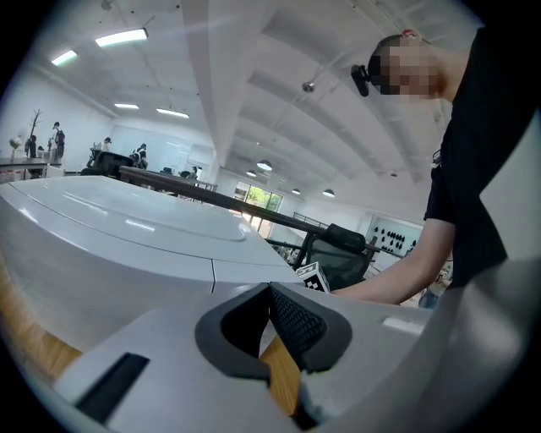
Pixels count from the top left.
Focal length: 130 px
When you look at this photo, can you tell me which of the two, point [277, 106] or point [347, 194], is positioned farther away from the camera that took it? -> Point [347, 194].
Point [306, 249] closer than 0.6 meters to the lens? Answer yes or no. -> No.
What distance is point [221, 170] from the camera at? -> 5.65 meters.
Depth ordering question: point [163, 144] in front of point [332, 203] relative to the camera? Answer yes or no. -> Yes.
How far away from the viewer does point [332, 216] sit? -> 5.44 meters.
